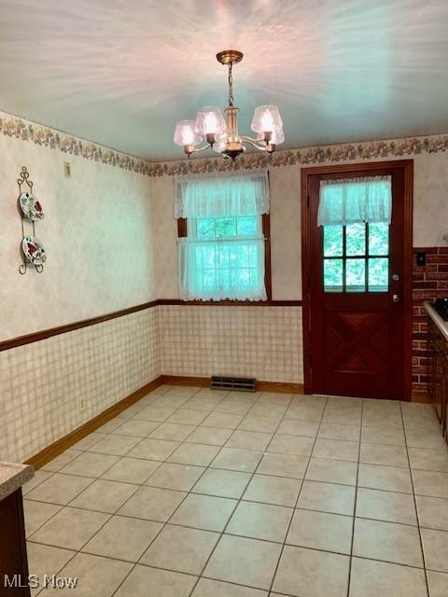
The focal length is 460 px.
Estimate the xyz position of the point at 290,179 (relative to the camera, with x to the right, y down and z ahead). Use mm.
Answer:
(638, -1138, 4414)

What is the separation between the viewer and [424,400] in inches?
167

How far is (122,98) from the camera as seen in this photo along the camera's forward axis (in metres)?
2.72

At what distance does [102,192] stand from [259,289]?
173 cm

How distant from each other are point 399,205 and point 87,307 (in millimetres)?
2854

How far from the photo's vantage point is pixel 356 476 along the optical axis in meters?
2.97

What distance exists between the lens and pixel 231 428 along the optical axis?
3797 millimetres

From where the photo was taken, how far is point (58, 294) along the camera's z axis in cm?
341

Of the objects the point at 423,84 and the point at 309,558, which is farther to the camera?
the point at 423,84

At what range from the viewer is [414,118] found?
3.39 metres

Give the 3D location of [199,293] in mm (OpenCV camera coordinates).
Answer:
(-256, -53, 4785)

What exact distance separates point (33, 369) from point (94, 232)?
1.27 m

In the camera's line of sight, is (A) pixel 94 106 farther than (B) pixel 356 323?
No

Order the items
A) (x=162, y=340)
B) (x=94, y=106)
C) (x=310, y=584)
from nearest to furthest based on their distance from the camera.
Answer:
(x=310, y=584) → (x=94, y=106) → (x=162, y=340)

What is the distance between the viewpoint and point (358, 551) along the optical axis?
2.23 m

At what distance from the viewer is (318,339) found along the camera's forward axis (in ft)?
14.8

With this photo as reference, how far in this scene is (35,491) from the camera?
291 cm

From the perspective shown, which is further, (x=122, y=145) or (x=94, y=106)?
(x=122, y=145)

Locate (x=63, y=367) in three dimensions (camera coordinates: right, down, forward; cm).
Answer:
(-121, 51, 346)

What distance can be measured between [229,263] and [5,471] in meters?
3.55

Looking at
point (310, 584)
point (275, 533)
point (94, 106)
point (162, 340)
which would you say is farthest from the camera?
point (162, 340)

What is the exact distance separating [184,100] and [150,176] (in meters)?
2.13

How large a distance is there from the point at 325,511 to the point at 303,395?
6.65 feet
